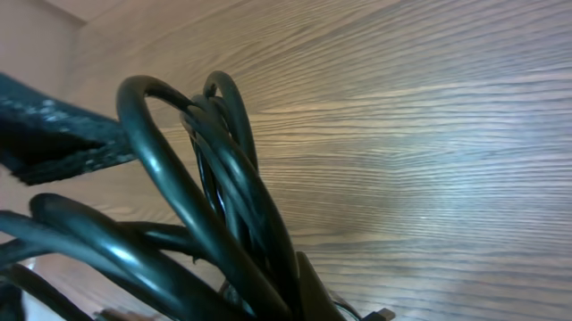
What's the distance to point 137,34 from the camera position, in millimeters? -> Looking through the camera, point 137,34 is about 700 mm away.
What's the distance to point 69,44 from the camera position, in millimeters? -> Looking through the camera, point 69,44 is about 920 mm away.
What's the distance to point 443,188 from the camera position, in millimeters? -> Looking through the camera, point 443,188 is about 290 mm away.
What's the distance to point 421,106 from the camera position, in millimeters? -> Looking through the camera, point 421,106 is about 315 mm away.
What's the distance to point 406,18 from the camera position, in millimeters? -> Looking through the camera, point 406,18 is about 341 mm away.
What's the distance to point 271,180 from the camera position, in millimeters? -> Looking through the camera, point 271,180 is about 406 mm away.
